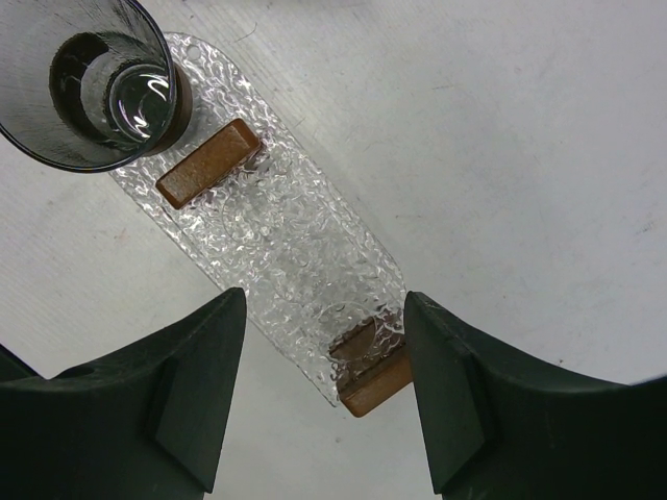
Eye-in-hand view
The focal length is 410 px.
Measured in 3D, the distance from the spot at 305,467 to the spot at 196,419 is 30 cm.
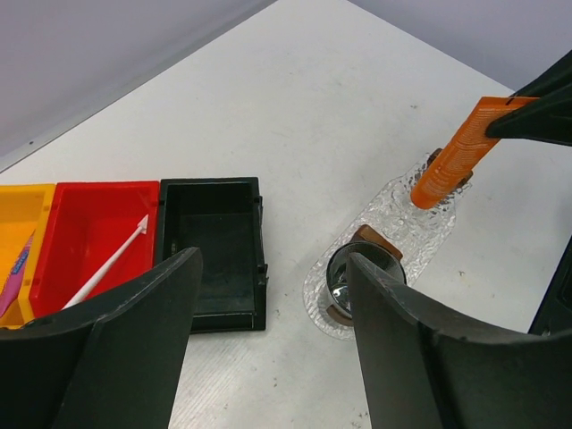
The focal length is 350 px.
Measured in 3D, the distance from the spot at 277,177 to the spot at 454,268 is 29 cm.
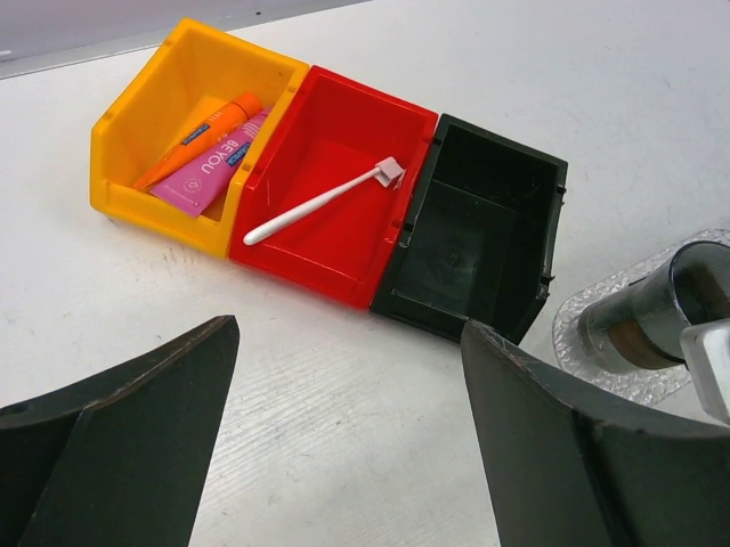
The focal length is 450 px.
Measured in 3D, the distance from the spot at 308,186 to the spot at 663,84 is 49 cm.
